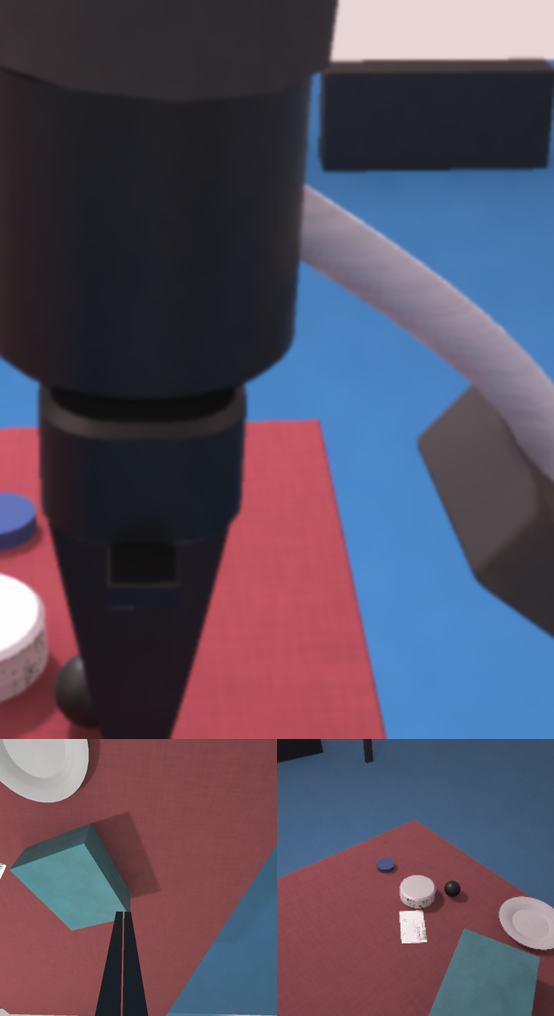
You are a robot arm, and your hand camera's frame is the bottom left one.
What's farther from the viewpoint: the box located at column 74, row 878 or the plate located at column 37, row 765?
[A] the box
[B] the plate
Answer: [A]
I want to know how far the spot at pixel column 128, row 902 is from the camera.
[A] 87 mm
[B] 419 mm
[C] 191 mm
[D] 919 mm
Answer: [B]
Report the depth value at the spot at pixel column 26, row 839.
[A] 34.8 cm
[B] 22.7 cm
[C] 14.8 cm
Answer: [A]
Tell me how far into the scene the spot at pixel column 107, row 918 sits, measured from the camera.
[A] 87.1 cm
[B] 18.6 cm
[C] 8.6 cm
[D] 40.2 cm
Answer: [D]
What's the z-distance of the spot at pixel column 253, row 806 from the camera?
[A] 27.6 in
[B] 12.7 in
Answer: [B]
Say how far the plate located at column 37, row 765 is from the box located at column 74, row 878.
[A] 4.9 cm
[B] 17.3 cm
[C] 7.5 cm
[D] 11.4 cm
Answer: [B]
